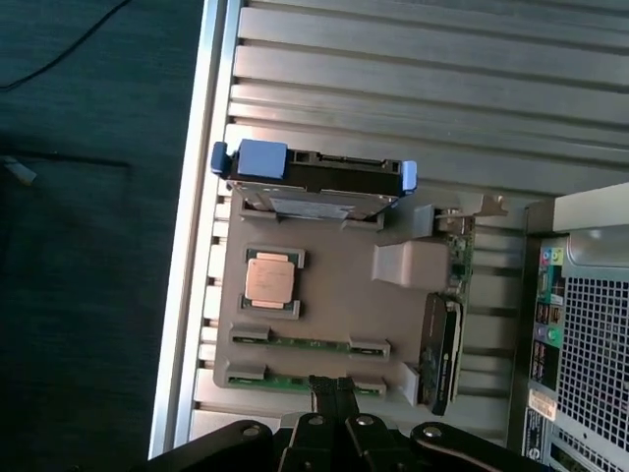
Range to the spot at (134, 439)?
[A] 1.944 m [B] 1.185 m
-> B
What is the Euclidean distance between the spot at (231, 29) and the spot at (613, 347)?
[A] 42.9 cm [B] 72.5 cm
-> A
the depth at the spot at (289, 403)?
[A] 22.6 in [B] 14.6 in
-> B
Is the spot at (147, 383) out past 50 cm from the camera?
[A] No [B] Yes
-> B
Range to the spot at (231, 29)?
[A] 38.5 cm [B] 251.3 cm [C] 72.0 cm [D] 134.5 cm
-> A
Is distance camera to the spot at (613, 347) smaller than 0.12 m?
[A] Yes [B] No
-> B
